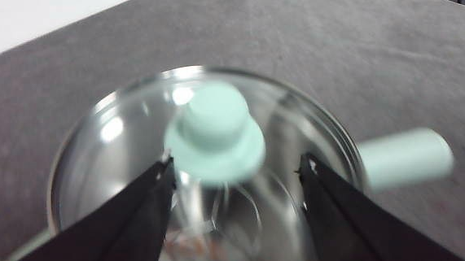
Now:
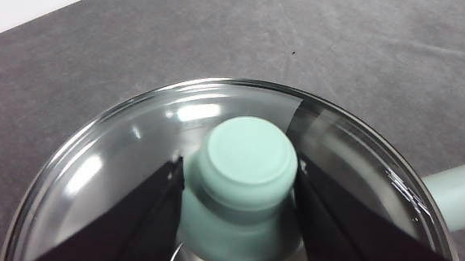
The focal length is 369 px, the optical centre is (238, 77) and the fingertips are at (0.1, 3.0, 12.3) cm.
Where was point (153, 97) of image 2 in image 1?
[157, 79]
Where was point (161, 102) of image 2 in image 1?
[163, 84]
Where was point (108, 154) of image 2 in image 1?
[125, 120]
